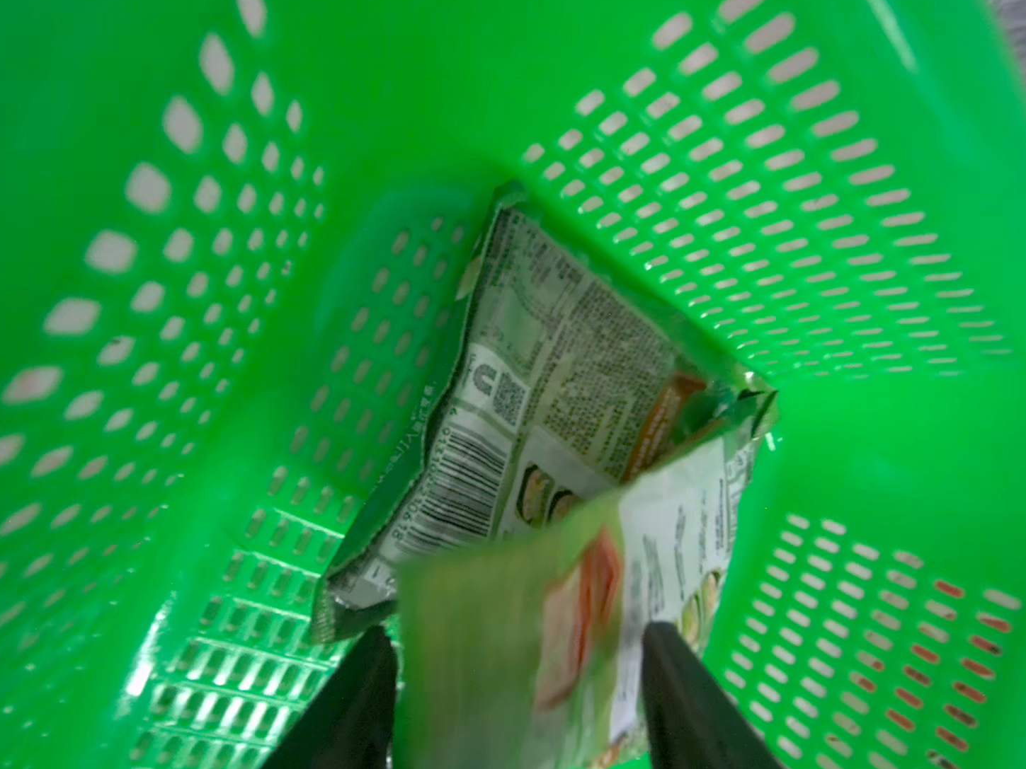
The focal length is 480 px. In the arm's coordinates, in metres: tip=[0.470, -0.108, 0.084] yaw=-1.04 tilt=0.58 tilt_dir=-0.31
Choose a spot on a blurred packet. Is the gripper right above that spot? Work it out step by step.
Blurred packet: pixel (486, 703)
Where the gripper would land: (518, 650)
Gap right in the image ~ -0.012 m
Gap up in the image ~ 0.001 m
Image right, in the arm's axes = (cos(yaw), sin(yaw)) = (cos(-1.04), sin(-1.04)) = (0.506, -0.862)
Image up, in the arm's axes = (-sin(yaw), cos(yaw)) = (0.862, 0.506)
Move = gap right * image right + gap up * image up = -0.012 * (0.506, -0.862) + 0.001 * (0.862, 0.506) = (-0.005, 0.011) m
New position = tip + move = (0.470, -0.108) + (-0.005, 0.011) = (0.465, -0.097) m
Distance to move = sqrt((-0.005)**2 + 0.011**2) = 0.012 m
Lined up (within 0.02 m)? 0.012 < 0.02, so yes
